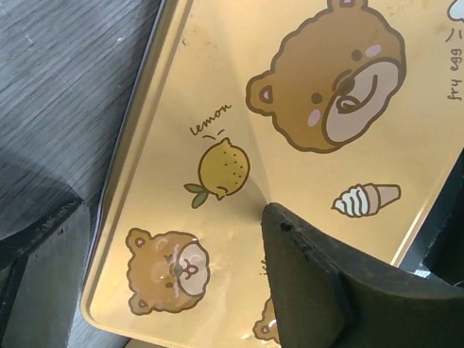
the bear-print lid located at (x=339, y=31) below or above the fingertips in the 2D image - above
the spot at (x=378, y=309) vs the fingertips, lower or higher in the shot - lower
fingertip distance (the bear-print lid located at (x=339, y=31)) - 0.08 m
